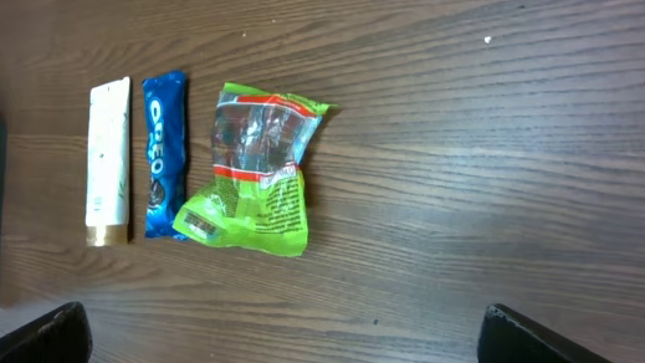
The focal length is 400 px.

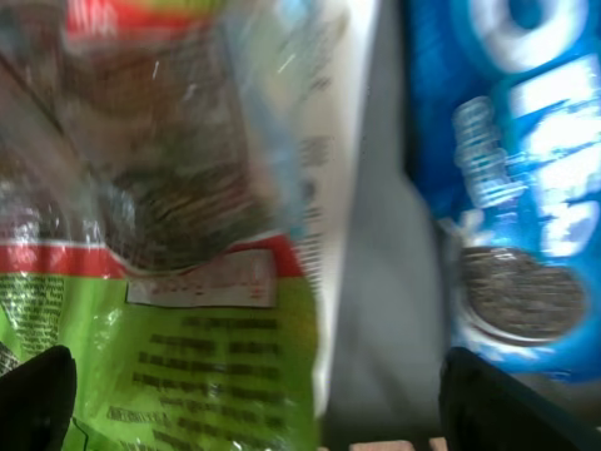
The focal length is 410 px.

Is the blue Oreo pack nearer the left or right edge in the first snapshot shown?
left

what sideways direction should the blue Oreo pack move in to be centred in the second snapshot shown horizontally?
left

